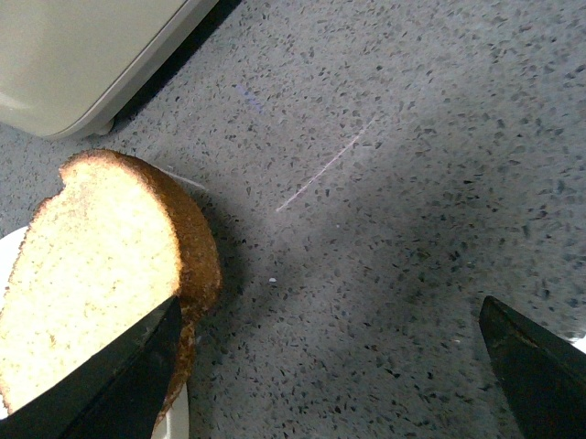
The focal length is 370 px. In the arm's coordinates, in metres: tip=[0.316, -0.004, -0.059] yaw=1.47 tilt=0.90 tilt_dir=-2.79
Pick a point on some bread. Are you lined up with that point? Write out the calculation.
Bread: at (121, 241)
Where the gripper would land if lowered vertically: (356, 308)
Gap right in the picture ≈ -0.072 m
Gap up in the picture ≈ 0.022 m
Picture right, in the arm's axes = (cos(yaw), sin(yaw)) = (cos(1.47), sin(1.47)) = (0.101, 0.995)
Picture up, in the arm's axes = (-sin(yaw), cos(yaw)) = (-0.995, 0.101)
Move = gap right * picture right + gap up * picture up = -0.072 * (0.101, 0.995) + 0.022 * (-0.995, 0.101) = (-0.029, -0.069) m
Target = tip + move = (0.316, -0.004) + (-0.029, -0.069) = (0.287, -0.073) m
Length of the move = sqrt((-0.029)^2 + (-0.069)^2) = 0.075 m
Lined up (within 0.02 m)? 0.075 >= 0.02, so no
